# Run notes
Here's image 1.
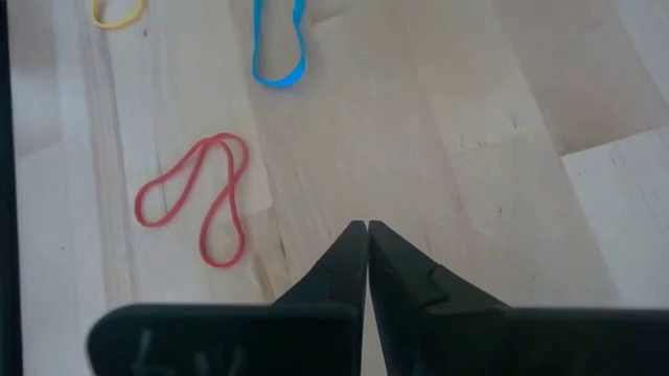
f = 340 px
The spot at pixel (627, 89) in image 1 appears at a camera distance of 152 millimeters.
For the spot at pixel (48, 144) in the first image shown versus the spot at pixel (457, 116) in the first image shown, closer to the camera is the spot at pixel (457, 116) in the first image shown.
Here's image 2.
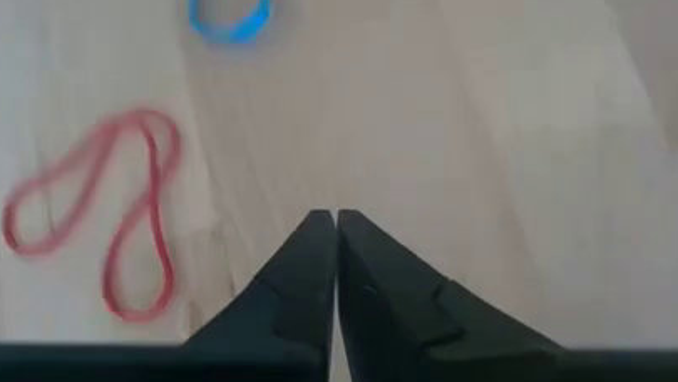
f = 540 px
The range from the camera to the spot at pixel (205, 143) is 192 millimeters.
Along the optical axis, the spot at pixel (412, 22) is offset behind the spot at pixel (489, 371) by 138 millimeters.
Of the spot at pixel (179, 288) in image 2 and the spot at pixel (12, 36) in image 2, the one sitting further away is the spot at pixel (12, 36) in image 2.
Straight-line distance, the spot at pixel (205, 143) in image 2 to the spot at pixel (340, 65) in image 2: 56 millimeters.
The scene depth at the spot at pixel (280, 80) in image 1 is 192 millimeters.
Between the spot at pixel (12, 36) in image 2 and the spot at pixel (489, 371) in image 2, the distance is 240 millimeters.
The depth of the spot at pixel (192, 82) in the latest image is 197 millimeters.
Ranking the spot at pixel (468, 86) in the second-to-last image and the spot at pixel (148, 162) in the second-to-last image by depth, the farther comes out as the spot at pixel (148, 162) in the second-to-last image.
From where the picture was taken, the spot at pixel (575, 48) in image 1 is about 161 millimeters away.
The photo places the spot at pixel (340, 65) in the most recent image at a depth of 188 millimeters.
